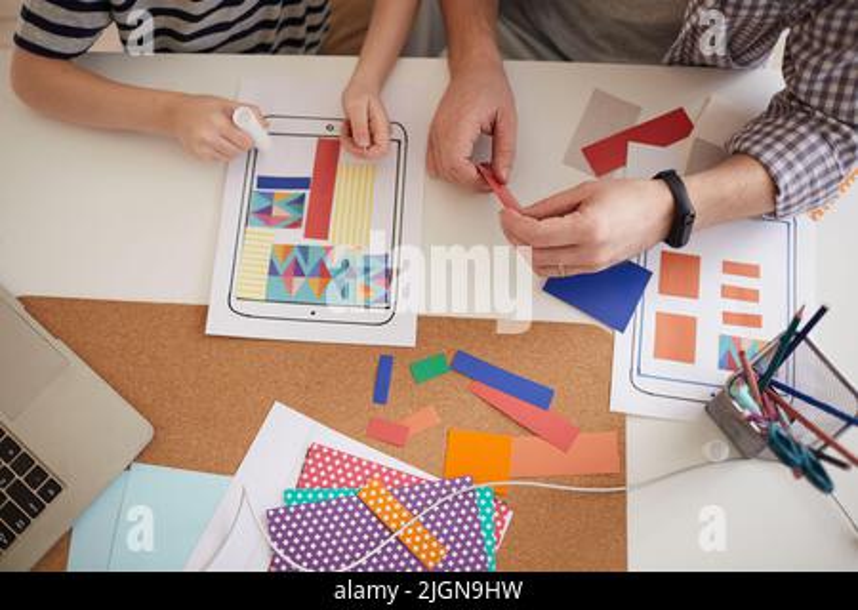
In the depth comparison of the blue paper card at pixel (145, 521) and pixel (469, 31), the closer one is the blue paper card at pixel (145, 521).
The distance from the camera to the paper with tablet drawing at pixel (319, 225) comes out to one thousand twenty millimetres.
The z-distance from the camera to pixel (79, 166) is one thousand sixty-four millimetres.
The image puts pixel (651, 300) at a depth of nine hundred eighty-two millimetres.
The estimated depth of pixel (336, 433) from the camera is nine hundred fifty-six millimetres.
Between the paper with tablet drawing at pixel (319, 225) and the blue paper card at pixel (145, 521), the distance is three hundred sixty-one millimetres.
